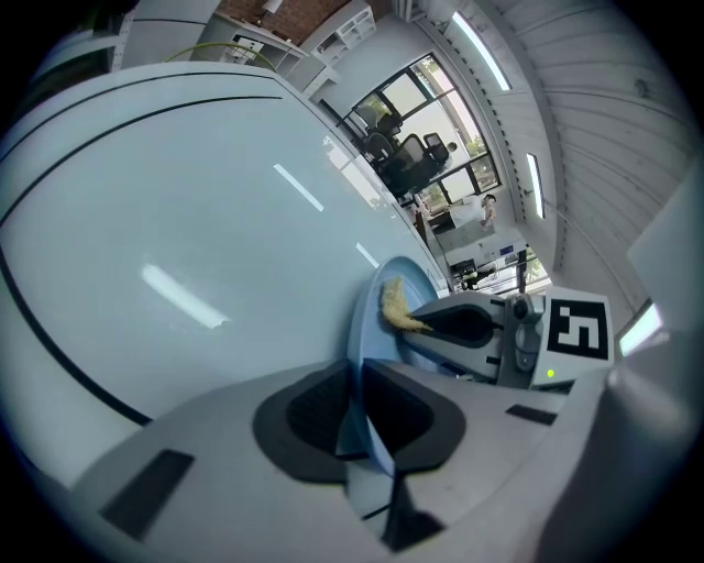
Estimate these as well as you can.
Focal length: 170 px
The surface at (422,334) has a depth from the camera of 6 inches.
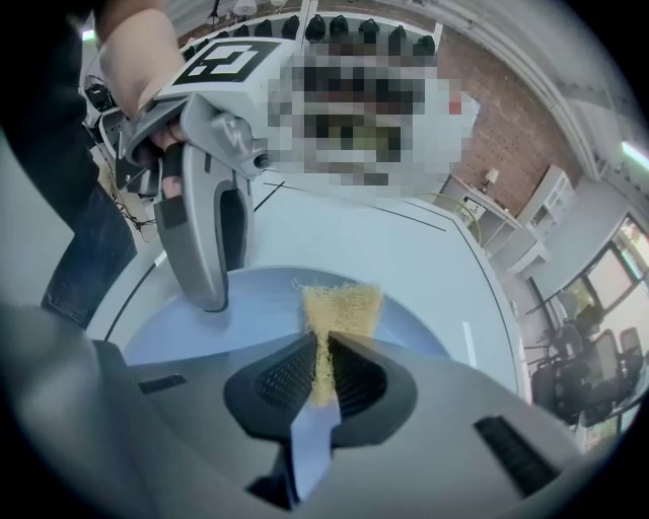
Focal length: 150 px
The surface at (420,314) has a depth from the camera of 6 inches.
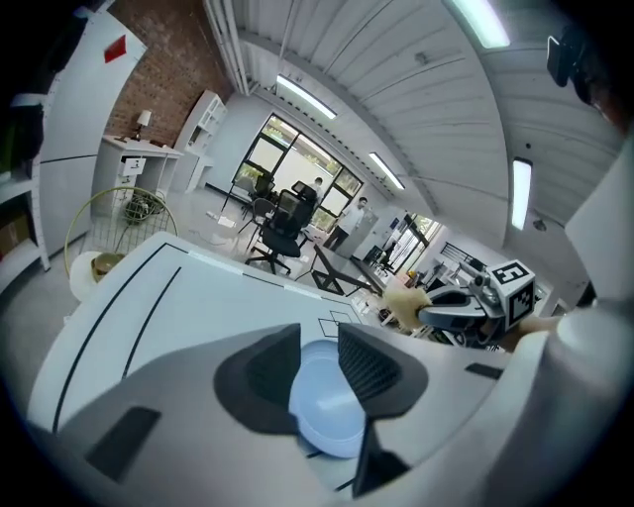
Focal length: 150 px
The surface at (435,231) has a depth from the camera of 177 inches.
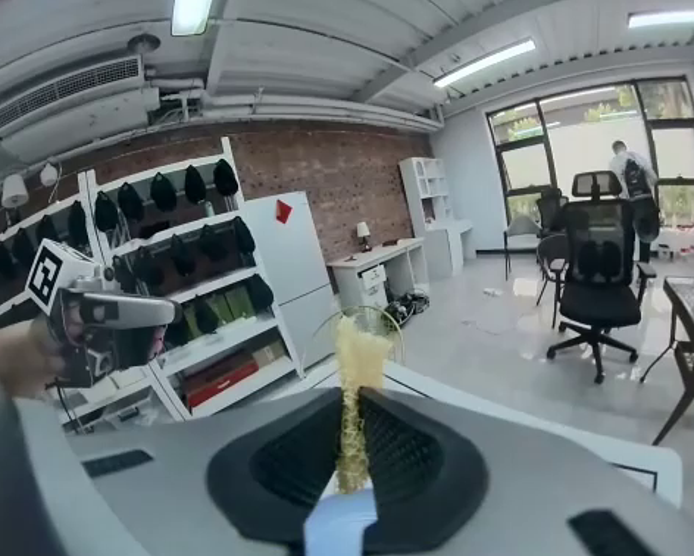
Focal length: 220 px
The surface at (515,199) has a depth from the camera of 129 inches.
